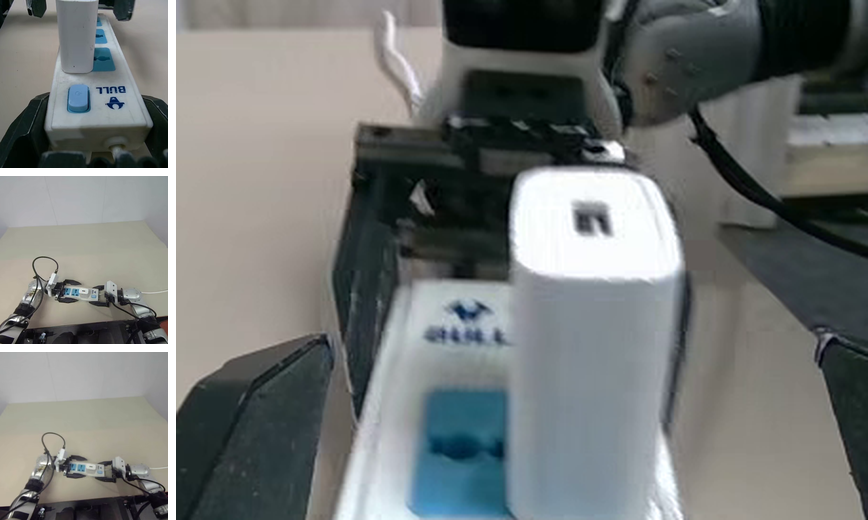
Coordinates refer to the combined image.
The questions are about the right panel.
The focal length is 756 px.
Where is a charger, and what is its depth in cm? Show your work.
Pixel: (596, 339)
Opposite edges: (512, 350), (675, 351)
Size in pixels = √((675 - 512)² + (351 - 350)²) = 163 px
Actual size ≈ 2.4 cm
Depth = focal length × actual size / size in pixels = 756 × 2.4 / 163 = 11.1 cm
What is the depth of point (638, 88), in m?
0.28
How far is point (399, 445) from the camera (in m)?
0.14
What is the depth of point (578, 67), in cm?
20.9
